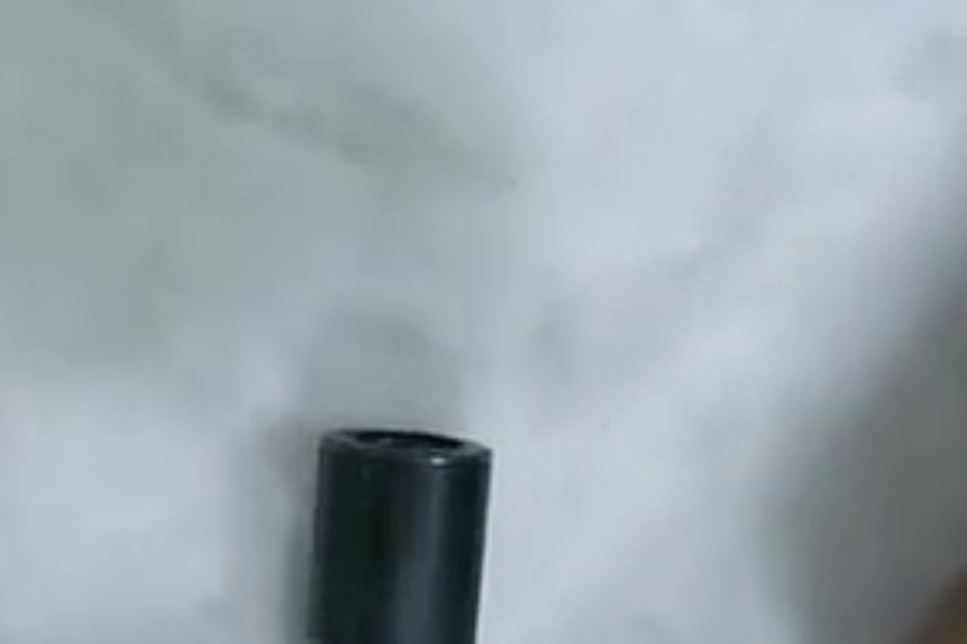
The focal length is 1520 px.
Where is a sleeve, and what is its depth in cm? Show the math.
Location: (399, 598)
Endpoints: (307, 599), (475, 614)
Size in pixels = sqrt((475 - 307)^2 + (614 - 599)^2) = 169 px
True size ≈ 1.7 cm
Distance = focal length * true size / size in pixels = 1520 * 1.7 / 169 = 15.3 cm
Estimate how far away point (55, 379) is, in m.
0.162
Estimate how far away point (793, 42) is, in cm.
16.4
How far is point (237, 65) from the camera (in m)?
0.159
